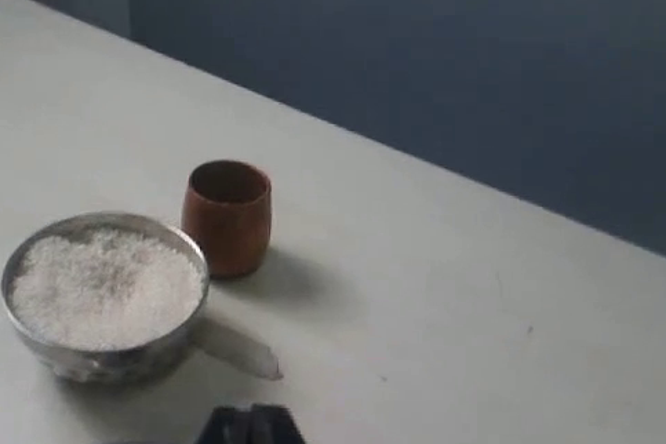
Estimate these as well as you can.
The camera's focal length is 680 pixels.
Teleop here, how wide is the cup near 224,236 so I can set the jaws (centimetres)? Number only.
7.0
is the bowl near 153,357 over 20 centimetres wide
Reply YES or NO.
NO
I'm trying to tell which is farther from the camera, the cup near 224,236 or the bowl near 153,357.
cup
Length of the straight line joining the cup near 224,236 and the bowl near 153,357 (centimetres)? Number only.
12.8
